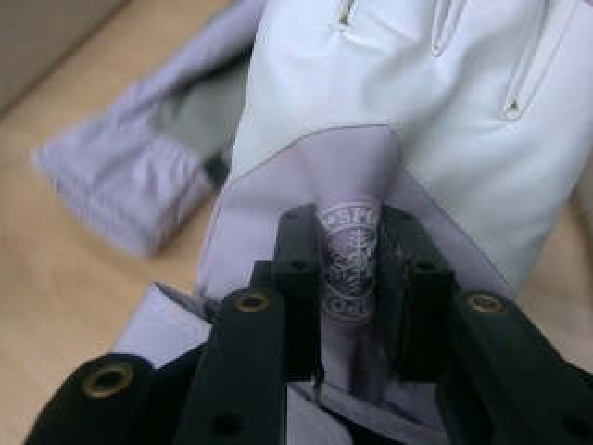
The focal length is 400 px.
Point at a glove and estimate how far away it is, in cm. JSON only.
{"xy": [427, 102], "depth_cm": 9.4}
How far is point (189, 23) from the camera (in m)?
0.355
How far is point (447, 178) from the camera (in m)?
0.097
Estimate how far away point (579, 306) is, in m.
0.179
